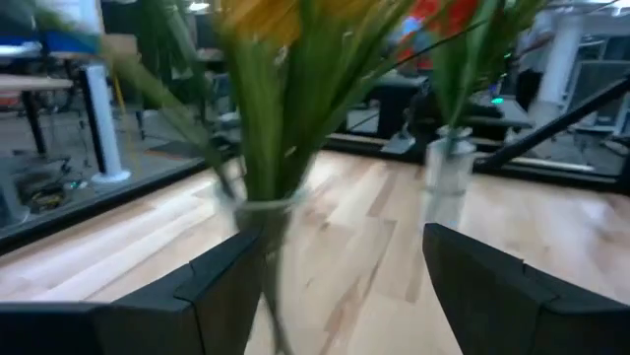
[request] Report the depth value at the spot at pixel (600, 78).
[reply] It's 9.5 ft away.
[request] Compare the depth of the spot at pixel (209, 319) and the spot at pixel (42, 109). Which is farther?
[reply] The spot at pixel (42, 109), I'd say.
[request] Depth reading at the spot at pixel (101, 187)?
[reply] 8.2 ft or so.
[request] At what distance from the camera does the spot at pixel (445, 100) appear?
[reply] The depth is 1.2 ft.
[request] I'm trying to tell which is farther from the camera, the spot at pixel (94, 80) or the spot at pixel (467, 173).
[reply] The spot at pixel (94, 80), by depth.
